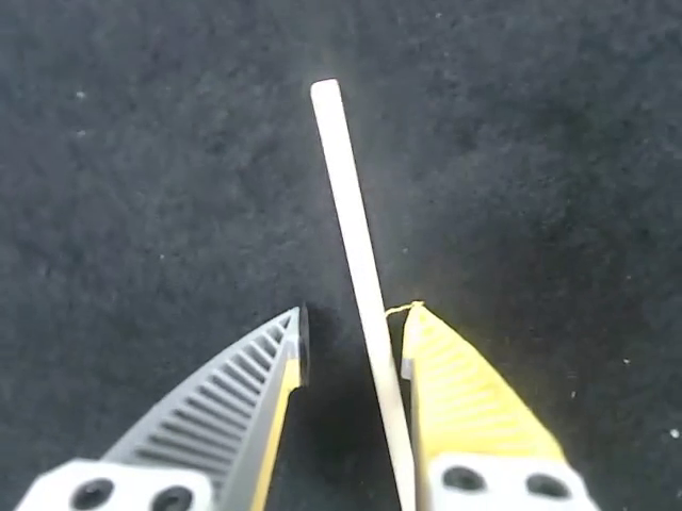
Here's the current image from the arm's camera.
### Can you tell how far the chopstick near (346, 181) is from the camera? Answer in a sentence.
The z-distance from the camera to the chopstick near (346, 181) is 0.118 m.

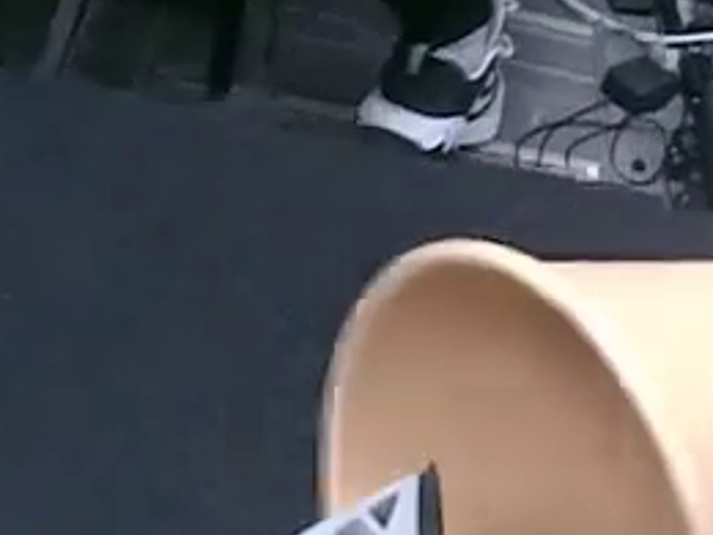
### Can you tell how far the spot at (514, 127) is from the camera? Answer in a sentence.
The z-distance from the camera to the spot at (514, 127) is 1.495 m.

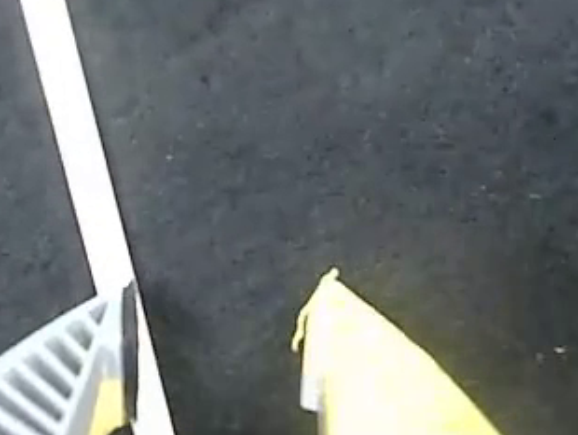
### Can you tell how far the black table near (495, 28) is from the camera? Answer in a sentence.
The z-distance from the camera to the black table near (495, 28) is 0.131 m.

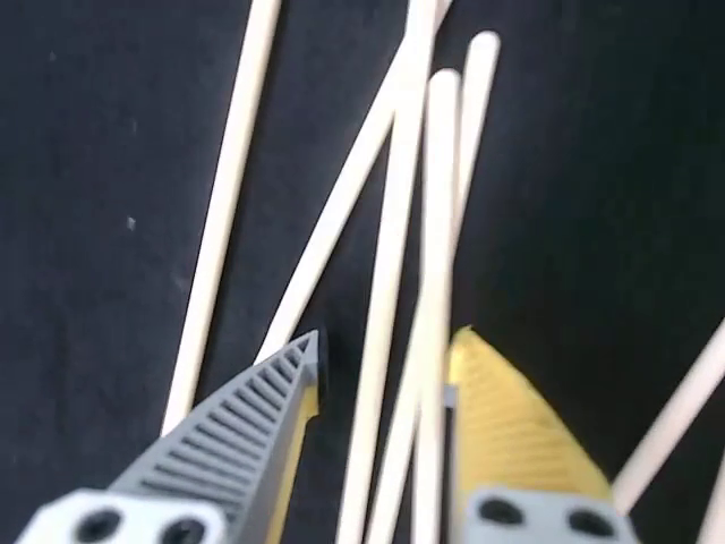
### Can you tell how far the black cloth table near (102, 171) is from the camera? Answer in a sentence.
The z-distance from the camera to the black cloth table near (102, 171) is 0.142 m.

